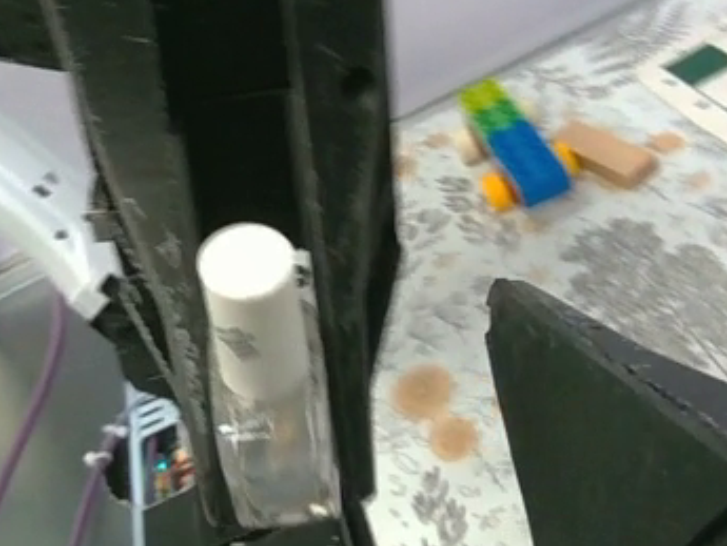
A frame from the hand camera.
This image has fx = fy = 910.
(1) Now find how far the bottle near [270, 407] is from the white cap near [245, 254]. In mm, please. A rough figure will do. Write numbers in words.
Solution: Thirty-two millimetres.
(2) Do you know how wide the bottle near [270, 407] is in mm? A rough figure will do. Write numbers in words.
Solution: Nineteen millimetres.
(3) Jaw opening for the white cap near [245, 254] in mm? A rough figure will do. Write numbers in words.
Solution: Fifteen millimetres.
